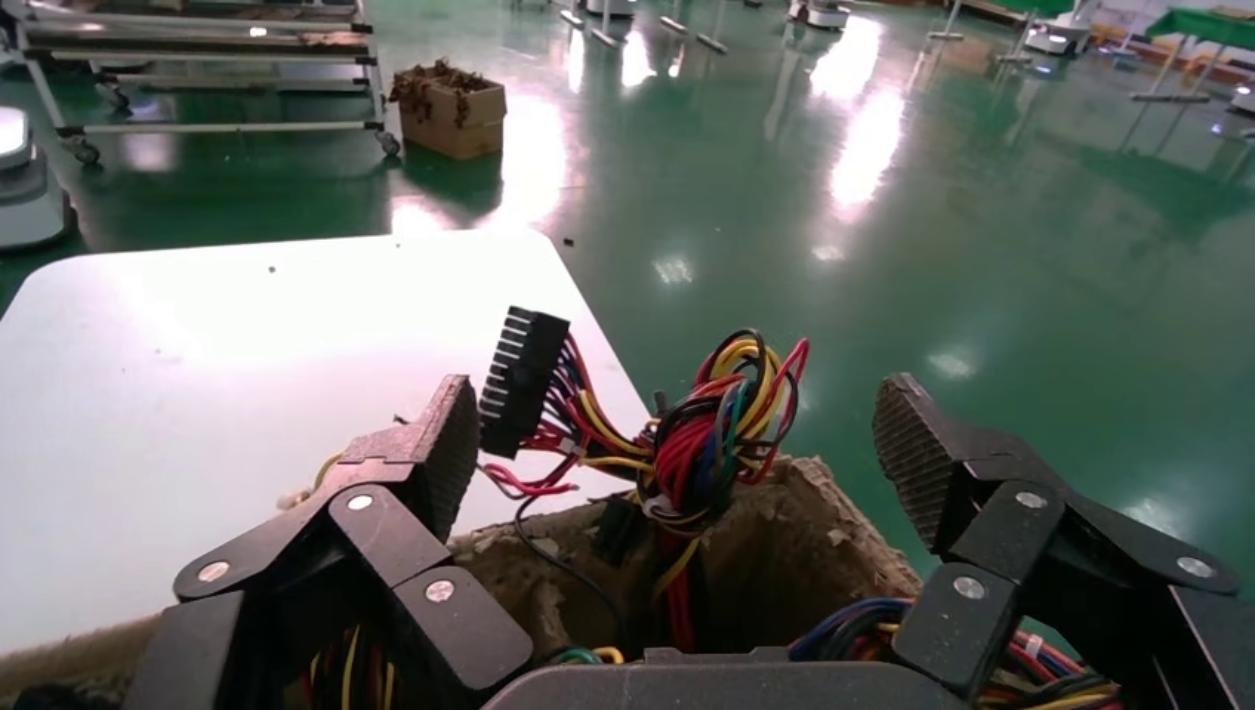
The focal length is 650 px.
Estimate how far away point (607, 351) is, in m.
0.705
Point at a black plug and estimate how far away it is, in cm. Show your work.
Position in the image: (523, 377)
Edge pixels: (488, 374), (547, 393)
Size in pixels = sqrt((547 - 488)^2 + (393 - 374)^2) = 62 px
Actual size ≈ 2.1 cm
Distance = focal length * actual size / size in pixels = 650 * 2.1 / 62 = 22.0 cm
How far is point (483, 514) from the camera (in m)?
0.521
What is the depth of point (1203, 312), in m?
2.580
